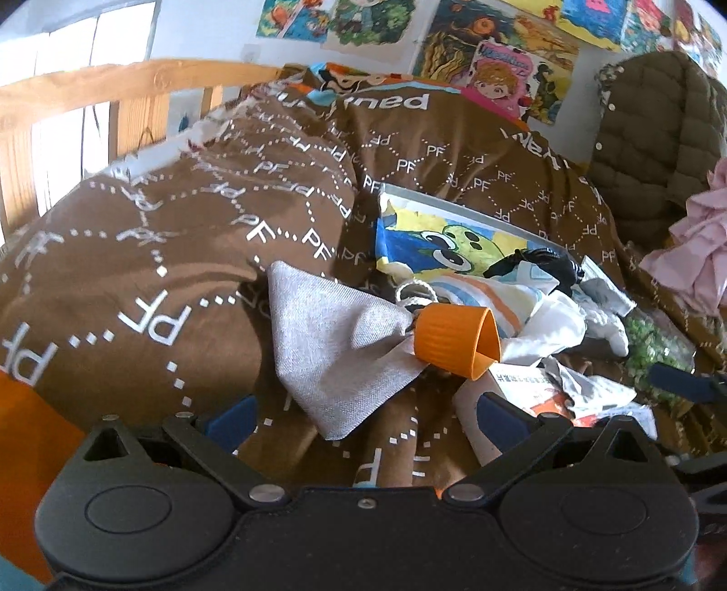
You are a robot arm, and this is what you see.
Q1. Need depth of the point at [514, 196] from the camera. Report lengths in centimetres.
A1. 58.1 cm

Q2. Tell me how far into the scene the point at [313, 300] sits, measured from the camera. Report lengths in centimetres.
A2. 20.0 cm

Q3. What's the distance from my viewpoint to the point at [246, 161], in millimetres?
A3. 350 mm

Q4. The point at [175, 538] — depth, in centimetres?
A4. 4.1 cm

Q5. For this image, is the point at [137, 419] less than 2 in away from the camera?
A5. no

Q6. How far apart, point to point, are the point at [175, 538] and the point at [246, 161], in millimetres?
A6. 392 mm

